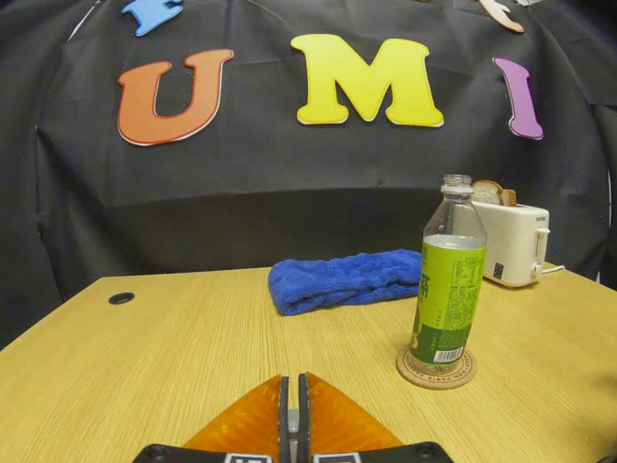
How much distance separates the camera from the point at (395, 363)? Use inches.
Roughly 10.0 in from the viewpoint.

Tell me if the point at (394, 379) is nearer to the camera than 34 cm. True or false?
True

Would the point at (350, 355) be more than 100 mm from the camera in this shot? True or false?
True

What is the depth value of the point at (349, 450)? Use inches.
2.6 in.

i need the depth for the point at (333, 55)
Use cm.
It's roughly 55.3 cm from the lens.

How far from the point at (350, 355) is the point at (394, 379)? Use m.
roughly 0.061 m

